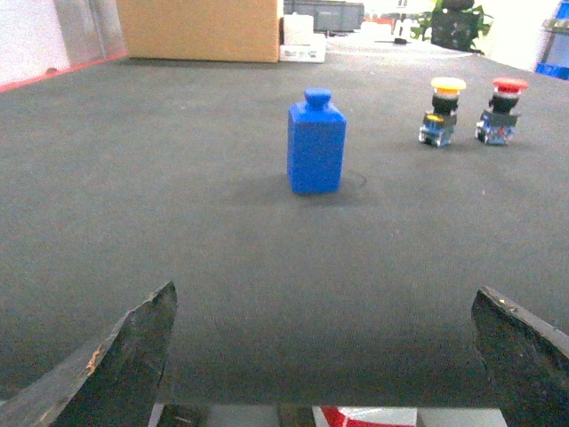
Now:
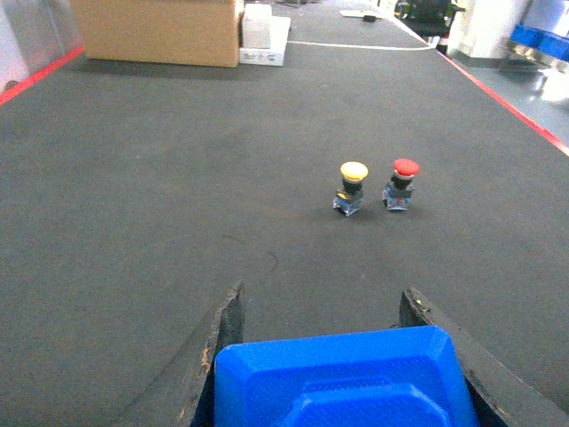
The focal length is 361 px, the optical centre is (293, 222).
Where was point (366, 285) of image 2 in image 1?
[491, 199]
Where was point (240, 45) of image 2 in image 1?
[281, 43]
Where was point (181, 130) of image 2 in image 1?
[227, 94]
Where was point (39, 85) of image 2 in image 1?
[80, 70]
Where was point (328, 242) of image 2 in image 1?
[424, 165]
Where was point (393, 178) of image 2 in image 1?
[492, 101]
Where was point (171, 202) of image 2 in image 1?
[223, 136]
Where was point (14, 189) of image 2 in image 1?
[44, 126]
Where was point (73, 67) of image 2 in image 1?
[113, 62]
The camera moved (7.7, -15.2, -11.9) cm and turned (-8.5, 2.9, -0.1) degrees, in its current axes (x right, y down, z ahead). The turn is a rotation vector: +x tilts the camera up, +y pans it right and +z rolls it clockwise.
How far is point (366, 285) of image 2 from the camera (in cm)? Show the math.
Same point in image 1: (491, 199)
Lens distortion: small
Corrected for the turn = (491, 199) rotated by (8.5, -2.9, 0.1) degrees = (472, 146)
Disparity in y = 146 - 285 = -139 px
Pixels from centre = 146 - 222 = -76 px
Depth = (focal length * move down - pixels from centre * move ahead) / disparity = (361 * (-15.2) - (-76) * (-11.9)) / (-139) = (-5487.2 - 904.4) / (-139) = -6391.6 / (-139) = 46.0 cm
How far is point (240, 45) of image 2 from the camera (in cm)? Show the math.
Same point in image 1: (281, 43)
Lens distortion: small
Corrected for the turn = (281, 43) rotated by (8.5, -2.9, 0.1) degrees = (261, -30)
Disparity in y = -30 - 45 = -75 px
Pixels from centre = -30 - 222 = -252 px
Depth = (focal length * move down - pixels from centre * move ahead) / disparity = (361 * (-15.2) - (-252) * (-11.9)) / (-75) = (-5487.2 - 2998.8) / (-75) = -8486 / (-75) = 113.1 cm
